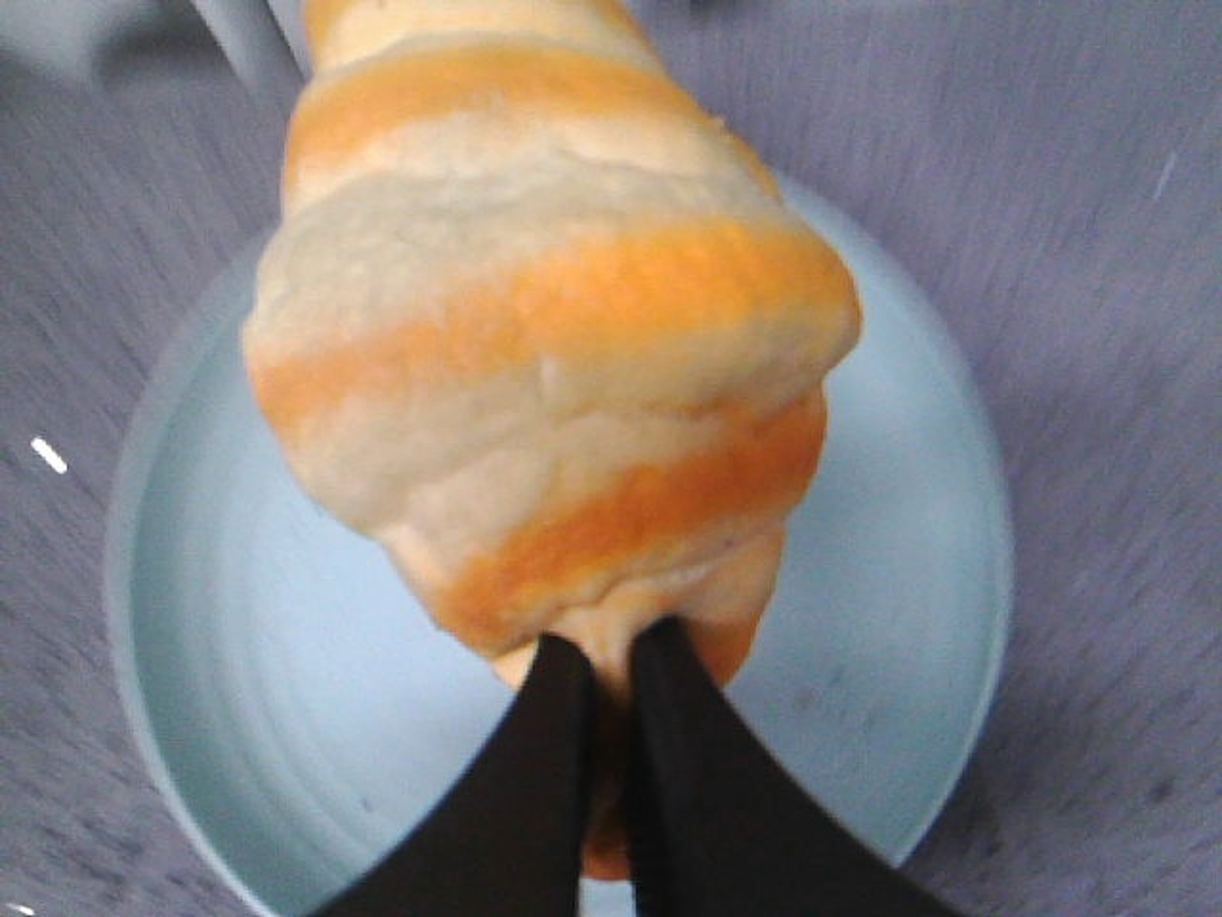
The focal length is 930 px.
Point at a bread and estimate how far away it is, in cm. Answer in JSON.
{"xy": [545, 335], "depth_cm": 10.9}
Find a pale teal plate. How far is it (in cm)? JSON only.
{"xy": [302, 711], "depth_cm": 22.2}
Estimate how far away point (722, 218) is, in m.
0.118
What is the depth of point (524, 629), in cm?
11.4
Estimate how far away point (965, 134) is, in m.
0.304
